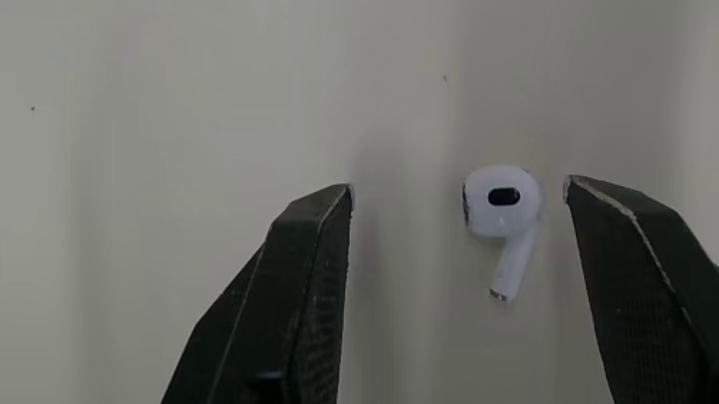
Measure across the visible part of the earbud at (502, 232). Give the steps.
Actual size ≈ 2.8 cm
Edge pixels: (502, 165), (502, 301)
Apparent size = 301 - 165 = 136 px
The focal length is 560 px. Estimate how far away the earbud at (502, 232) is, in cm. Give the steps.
Depth = focal length * actual size / apparent size = 560 * 2.8 / 136 = 11.5 cm
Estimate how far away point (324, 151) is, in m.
0.114
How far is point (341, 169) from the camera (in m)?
0.114
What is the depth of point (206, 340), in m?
0.065
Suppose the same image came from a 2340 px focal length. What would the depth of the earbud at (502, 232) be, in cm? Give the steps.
Depth = focal length * actual size / apparent size = 2340 * 2.8 / 136 = 48.2 cm
